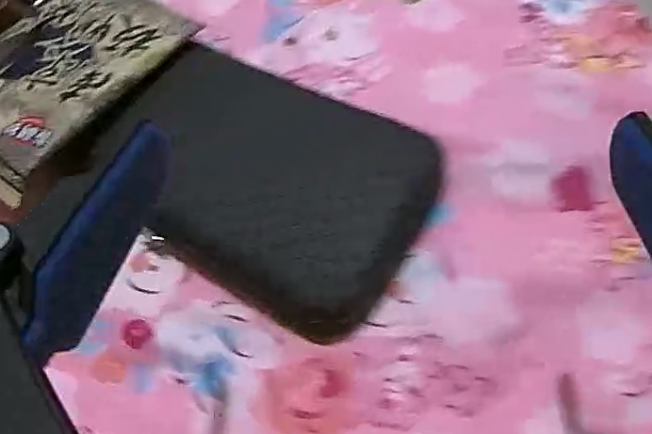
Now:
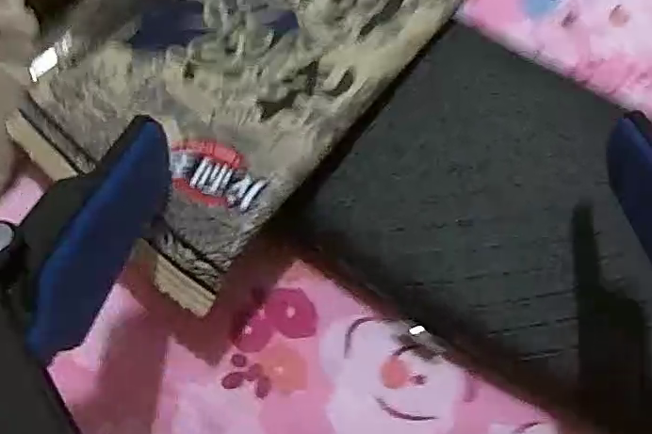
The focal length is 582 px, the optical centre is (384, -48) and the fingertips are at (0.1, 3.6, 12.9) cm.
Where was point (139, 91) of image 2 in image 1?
[3, 99]
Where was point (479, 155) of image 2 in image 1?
[203, 122]
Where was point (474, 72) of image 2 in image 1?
[201, 74]
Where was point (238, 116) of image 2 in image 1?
[49, 103]
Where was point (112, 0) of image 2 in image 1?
out of view
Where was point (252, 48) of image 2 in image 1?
[66, 68]
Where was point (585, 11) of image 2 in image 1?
[307, 34]
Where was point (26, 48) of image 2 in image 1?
out of view
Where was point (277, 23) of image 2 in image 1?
[81, 53]
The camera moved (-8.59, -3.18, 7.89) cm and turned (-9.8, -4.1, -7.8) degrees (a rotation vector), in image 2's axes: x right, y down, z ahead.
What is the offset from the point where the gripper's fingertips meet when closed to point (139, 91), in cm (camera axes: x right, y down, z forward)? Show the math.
Match in image 1: (3, 99)
Lens distortion: too large to triangulate
Estimated depth ≈ 13.7 cm
Right of the camera ≈ -6.3 cm
Down from the camera ≈ 3.6 cm
From the fingertips = (right, down, depth) − fingertips = (-6.3, 3.6, 13.7) − (0.1, 3.6, 12.9) = (-6.4, 0.0, 0.8) cm
If I closed now, would that point be between the fingertips? no
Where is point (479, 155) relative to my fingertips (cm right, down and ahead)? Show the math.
Match in image 1: (203, 122)
Lens distortion: too large to triangulate
Estimated depth ≈ 13.6 cm
Right of the camera ≈ 2.3 cm
Down from the camera ≈ 5.0 cm
From the fingertips = (right, down, depth) − fingertips = (2.3, 5.0, 13.6) − (0.1, 3.6, 12.9) = (2.2, 1.4, 0.7) cm
If I closed now, would that point be between the fingertips? maybe
